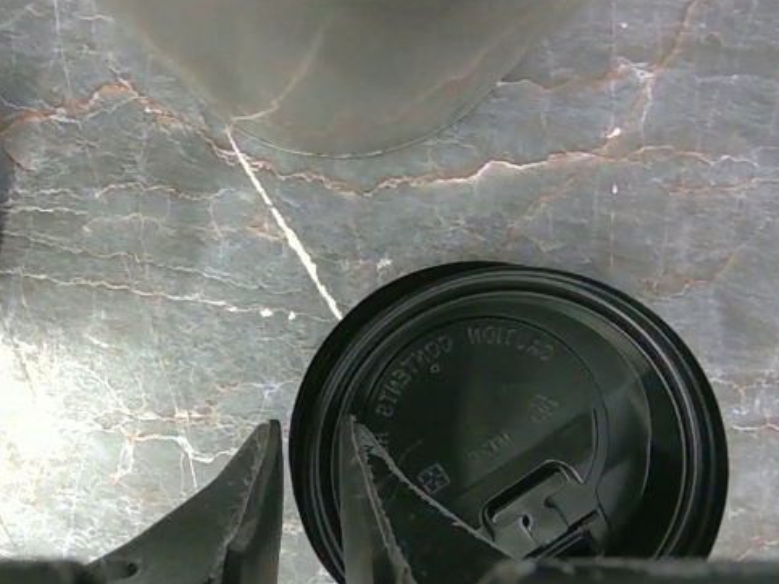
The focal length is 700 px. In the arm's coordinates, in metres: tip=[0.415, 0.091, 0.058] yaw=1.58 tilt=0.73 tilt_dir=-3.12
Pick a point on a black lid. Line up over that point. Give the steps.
Black lid: pixel (523, 384)
Going straight down, the gripper lands at: (311, 417)
Offset right in the picture ≈ 0.051 m
Offset up in the picture ≈ 0.009 m
Picture right, in the arm's axes = (cos(yaw), sin(yaw)) = (cos(1.58), sin(1.58)) = (-0.009, 1.000)
Picture up, in the arm's axes = (-sin(yaw), cos(yaw)) = (-1.000, -0.009)
Move = offset right * picture right + offset up * picture up = 0.051 * (-0.009, 1.000) + 0.009 * (-1.000, -0.009) = (-0.009, 0.051) m
Goal = tip + move = (0.415, 0.091) + (-0.009, 0.051) = (0.406, 0.142) m
Length of the move = sqrt((-0.009)^2 + 0.051^2) = 0.052 m
Already lined up (within 0.02 m)? 0.052 >= 0.02, so no
